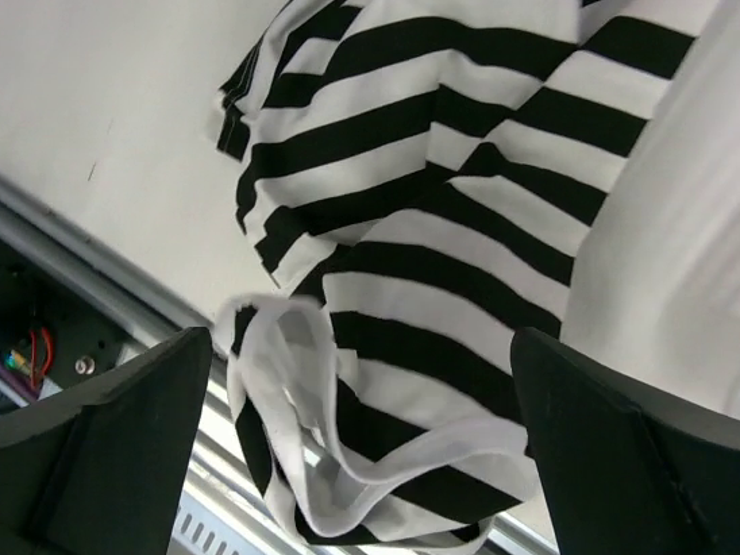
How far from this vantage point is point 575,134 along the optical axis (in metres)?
0.250

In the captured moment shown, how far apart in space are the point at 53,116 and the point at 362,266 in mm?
283

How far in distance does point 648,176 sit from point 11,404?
49.8 centimetres

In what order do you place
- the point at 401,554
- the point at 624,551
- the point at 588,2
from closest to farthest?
the point at 624,551, the point at 588,2, the point at 401,554

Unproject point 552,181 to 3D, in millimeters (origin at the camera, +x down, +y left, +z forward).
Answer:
(-46, -88, 255)

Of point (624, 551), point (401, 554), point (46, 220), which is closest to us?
point (624, 551)

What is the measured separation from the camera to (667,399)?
9.5 centimetres

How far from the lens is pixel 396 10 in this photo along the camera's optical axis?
0.262 metres

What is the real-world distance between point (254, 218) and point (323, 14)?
122 mm

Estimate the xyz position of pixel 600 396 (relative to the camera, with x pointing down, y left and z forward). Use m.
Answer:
(0.022, -0.042, 0.096)

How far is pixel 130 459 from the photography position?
100 millimetres

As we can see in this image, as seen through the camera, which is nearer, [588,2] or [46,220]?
[588,2]

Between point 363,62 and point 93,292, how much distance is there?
0.261m

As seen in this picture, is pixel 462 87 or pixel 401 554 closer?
pixel 462 87

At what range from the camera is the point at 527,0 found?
0.245m

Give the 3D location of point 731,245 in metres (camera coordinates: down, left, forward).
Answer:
(-0.016, -0.176, 0.257)

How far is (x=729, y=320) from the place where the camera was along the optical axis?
0.261m

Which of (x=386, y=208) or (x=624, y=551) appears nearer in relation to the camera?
(x=624, y=551)

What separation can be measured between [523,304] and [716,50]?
152 mm

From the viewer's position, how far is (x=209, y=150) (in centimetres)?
34.6

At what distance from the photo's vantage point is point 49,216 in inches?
15.88

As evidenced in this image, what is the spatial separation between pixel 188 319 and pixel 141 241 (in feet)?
0.214

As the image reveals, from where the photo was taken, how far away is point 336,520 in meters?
0.223
